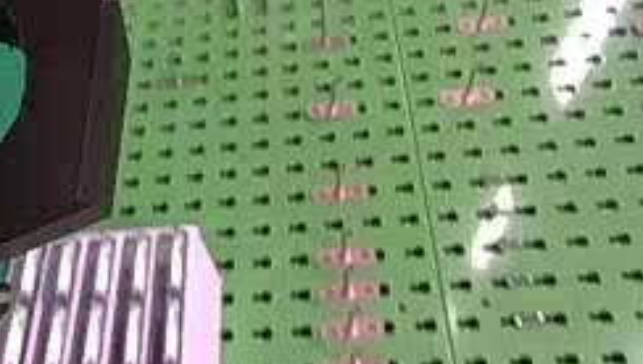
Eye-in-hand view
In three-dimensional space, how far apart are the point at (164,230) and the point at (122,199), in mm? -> about 244 millimetres
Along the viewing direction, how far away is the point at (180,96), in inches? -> about 36.6 inches
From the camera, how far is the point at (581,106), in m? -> about 0.870 metres
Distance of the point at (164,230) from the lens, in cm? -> about 61.3 centimetres
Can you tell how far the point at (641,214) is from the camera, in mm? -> about 769 millimetres
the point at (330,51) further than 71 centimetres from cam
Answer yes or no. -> yes
